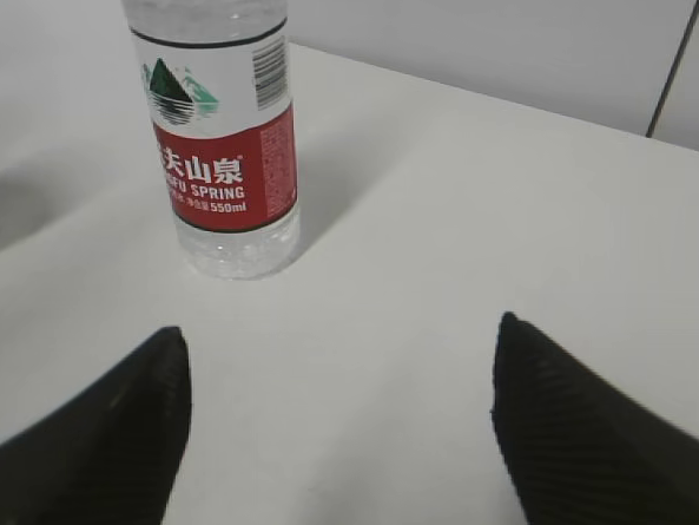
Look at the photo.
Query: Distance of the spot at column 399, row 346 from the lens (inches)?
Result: 10.4
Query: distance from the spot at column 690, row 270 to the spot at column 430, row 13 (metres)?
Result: 0.276
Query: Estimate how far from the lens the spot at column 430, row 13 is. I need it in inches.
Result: 17.9
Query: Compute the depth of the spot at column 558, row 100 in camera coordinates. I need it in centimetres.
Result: 44.2
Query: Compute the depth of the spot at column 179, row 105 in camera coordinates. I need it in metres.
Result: 0.235
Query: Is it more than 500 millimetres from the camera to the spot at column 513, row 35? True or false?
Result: False.
